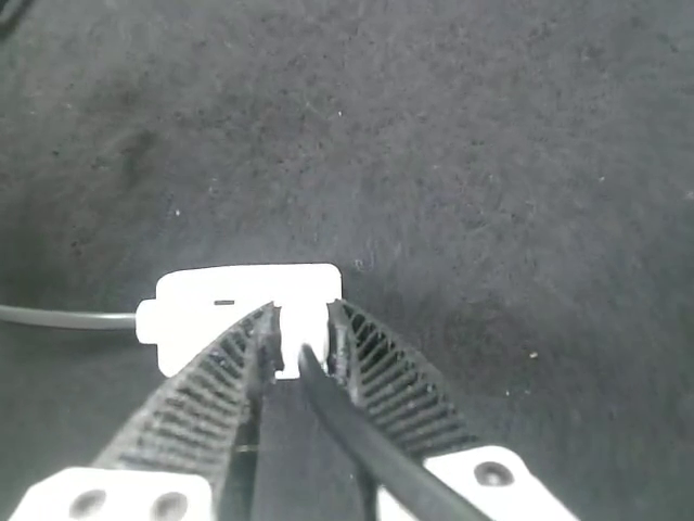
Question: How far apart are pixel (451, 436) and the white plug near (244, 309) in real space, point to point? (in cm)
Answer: 6.4

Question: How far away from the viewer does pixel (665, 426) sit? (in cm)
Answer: 14.0

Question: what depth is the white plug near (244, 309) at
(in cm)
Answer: 12.9

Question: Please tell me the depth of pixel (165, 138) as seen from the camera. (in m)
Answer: 0.147

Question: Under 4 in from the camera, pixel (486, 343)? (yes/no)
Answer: No.

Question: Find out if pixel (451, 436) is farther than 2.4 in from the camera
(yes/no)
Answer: Yes.

